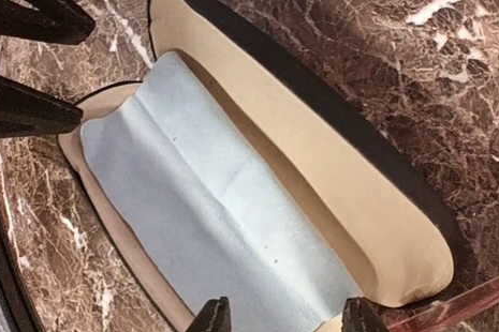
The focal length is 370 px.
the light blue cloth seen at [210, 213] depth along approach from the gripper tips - 6 centimeters
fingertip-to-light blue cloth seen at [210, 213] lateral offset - 3 centimeters left
